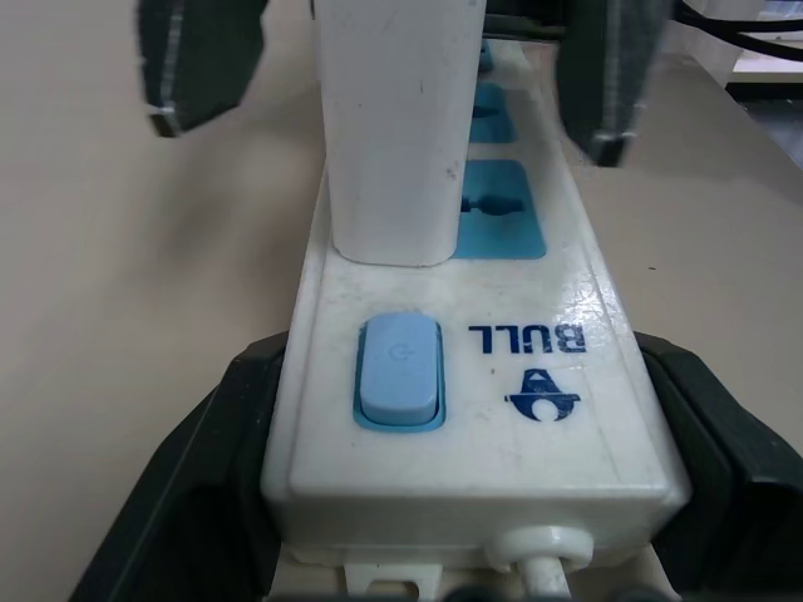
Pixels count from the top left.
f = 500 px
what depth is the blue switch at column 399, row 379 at 69 millimetres
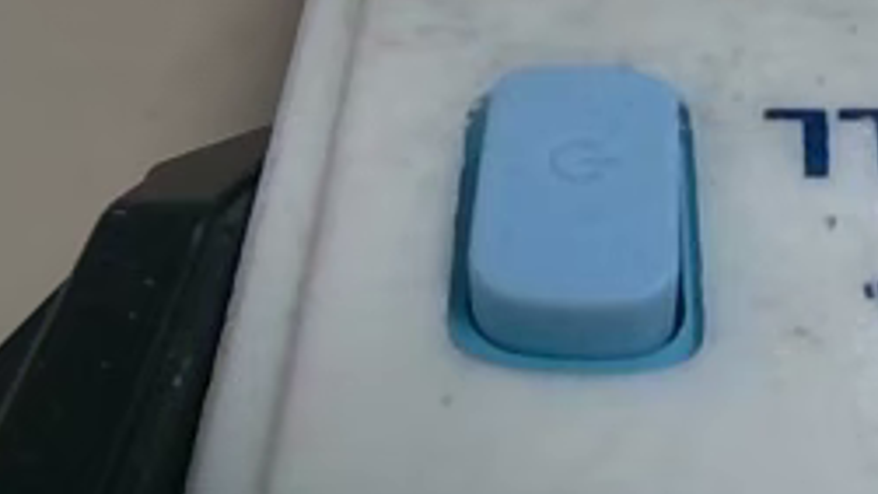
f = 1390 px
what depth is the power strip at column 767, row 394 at 67 millimetres
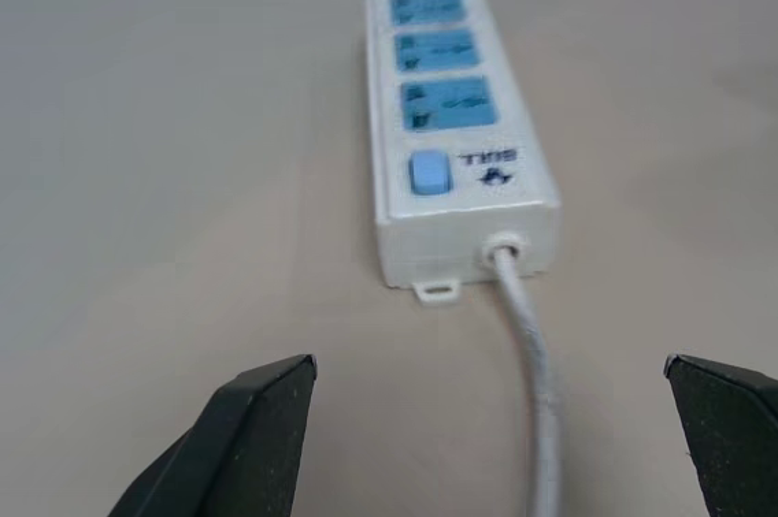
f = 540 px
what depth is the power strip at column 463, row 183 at 162 millimetres
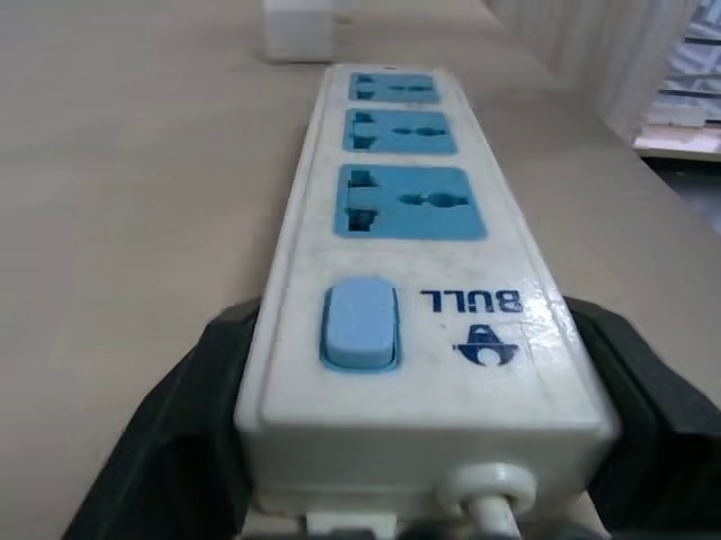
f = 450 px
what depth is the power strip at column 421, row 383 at 67 millimetres
